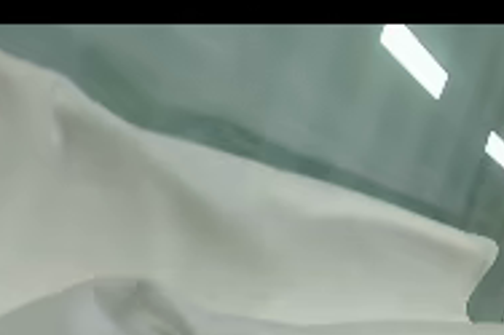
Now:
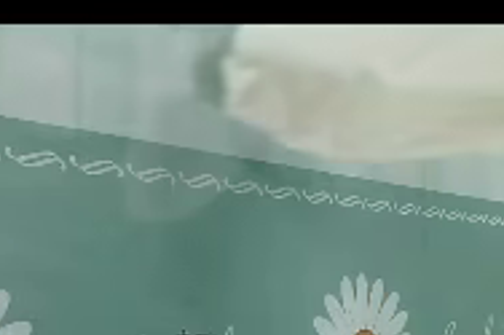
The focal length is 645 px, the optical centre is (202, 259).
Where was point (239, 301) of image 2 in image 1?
out of view
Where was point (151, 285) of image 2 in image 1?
out of view
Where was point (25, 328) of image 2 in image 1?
out of view
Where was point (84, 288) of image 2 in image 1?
out of view
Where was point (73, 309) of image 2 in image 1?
out of view
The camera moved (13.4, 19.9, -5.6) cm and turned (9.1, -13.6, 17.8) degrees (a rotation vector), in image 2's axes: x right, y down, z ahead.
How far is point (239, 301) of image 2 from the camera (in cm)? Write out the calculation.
In image 1: out of view, so can't triangulate
Depth by eye ≈ 40.5 cm
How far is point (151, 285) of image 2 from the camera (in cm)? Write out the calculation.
In image 1: out of view, so can't triangulate
Depth by eye ≈ 36.4 cm
